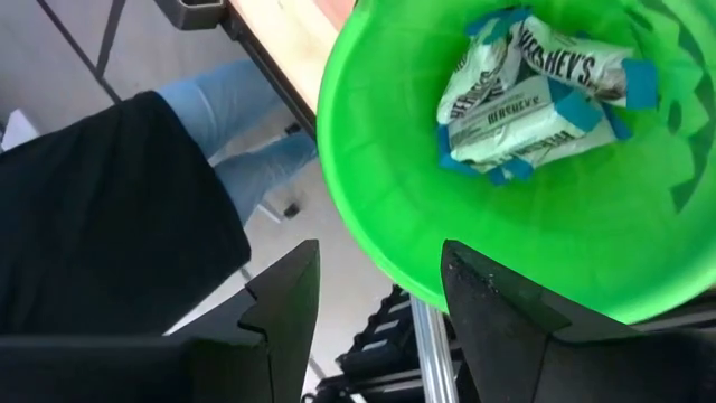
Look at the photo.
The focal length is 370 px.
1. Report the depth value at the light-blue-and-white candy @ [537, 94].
20.7 cm
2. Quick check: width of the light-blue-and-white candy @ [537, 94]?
3.6 cm
